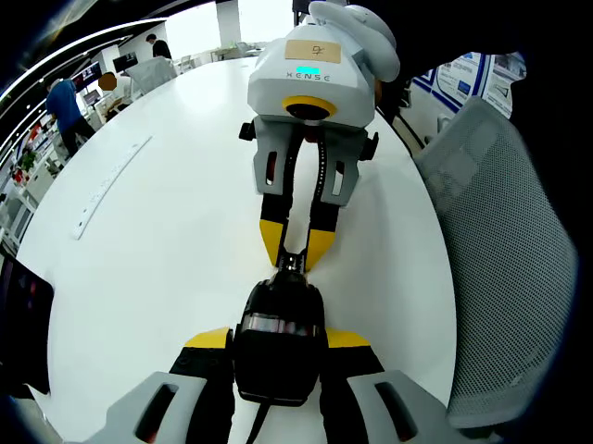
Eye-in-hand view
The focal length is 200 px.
Which has more distance from the camera: the tape measure near 278,337 or pixel 176,266?
pixel 176,266
Can you tell how far pixel 446,209 is from the camera? Report lengths in m. Number only.
0.24
What's the camera's distance to pixel 292,269? Report lengths in m. Number only.
0.18
